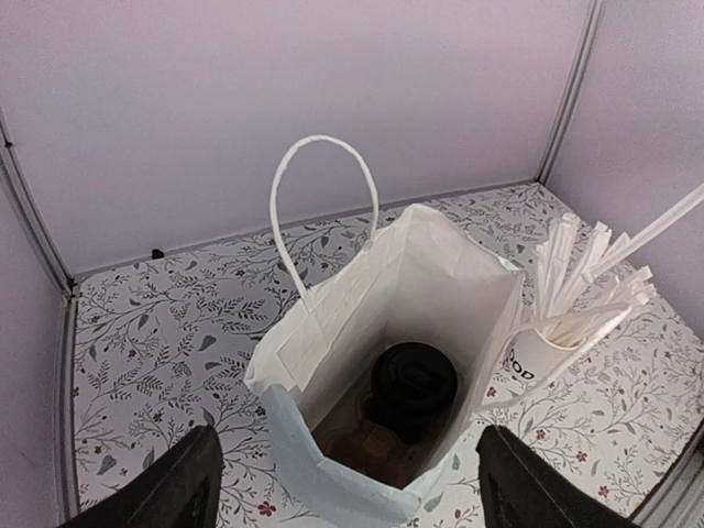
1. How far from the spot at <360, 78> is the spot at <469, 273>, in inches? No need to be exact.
17 inches
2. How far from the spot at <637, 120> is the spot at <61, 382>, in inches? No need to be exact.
49 inches
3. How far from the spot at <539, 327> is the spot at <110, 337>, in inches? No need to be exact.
24 inches
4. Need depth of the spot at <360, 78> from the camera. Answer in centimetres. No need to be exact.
59 centimetres
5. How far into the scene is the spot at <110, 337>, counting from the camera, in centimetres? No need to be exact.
49 centimetres
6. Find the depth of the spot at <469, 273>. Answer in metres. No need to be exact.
0.32 metres
